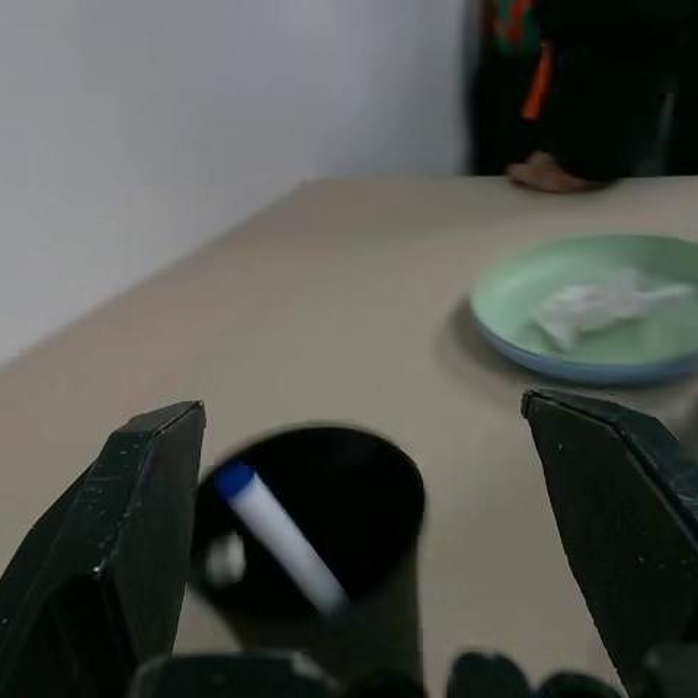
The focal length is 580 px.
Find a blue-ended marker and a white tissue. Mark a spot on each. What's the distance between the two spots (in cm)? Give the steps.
Blue-ended marker: at (240, 486), depth ≈ 18.9 cm
White tissue: at (583, 309), depth ≈ 42.2 cm
Gap in the image plane ≈ 23.9 cm
Depth gap = 42.2 − 18.9 = 23.3 cm
Straight-line distance = √(gap in the image plane² + depth gap²) = √(23.9² + 23.3²) = 33.4 cm
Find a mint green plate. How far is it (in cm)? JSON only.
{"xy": [674, 342], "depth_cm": 37.4}
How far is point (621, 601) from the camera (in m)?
0.074
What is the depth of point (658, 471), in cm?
6.9
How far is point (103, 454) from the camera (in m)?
0.075
